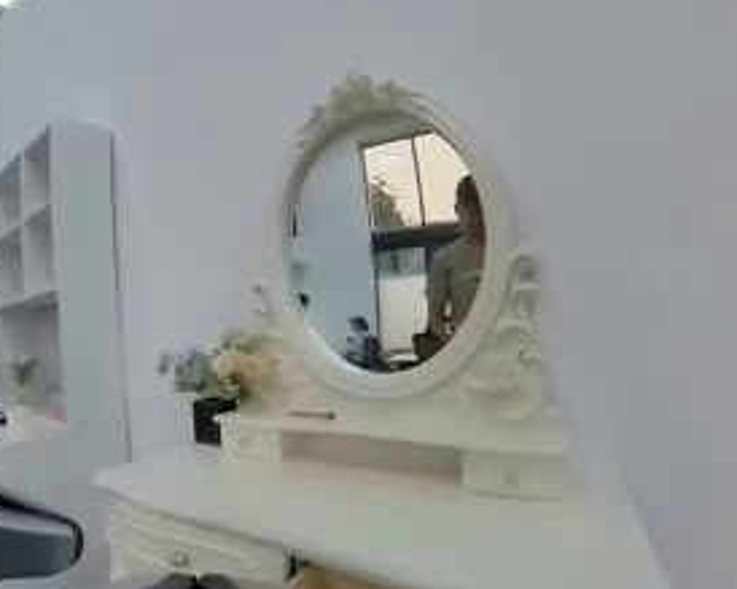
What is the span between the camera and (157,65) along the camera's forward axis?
132.5 cm

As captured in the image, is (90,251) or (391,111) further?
(90,251)

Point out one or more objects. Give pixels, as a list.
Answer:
- oval mirror (394, 238)

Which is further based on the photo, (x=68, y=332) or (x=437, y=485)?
(x=68, y=332)

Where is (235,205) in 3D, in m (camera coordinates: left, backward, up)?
(0.368, -1.149, 0.267)

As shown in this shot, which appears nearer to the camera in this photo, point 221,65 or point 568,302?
point 568,302

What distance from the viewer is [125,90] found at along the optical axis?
139.3cm

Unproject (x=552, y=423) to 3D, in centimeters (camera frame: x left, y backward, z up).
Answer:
(-36.8, -80.5, -23.2)

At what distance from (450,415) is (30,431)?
131.3cm

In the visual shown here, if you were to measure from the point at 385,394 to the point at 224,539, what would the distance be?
0.474 metres

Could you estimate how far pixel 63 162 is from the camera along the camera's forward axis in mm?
1195

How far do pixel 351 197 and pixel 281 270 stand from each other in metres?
0.246

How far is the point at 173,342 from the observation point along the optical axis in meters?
1.214

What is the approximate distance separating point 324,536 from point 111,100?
70.00 inches

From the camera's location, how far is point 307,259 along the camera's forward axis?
41.52 inches

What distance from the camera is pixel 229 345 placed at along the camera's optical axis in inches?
39.62

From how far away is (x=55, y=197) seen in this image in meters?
1.150

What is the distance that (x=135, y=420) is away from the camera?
4.175 feet
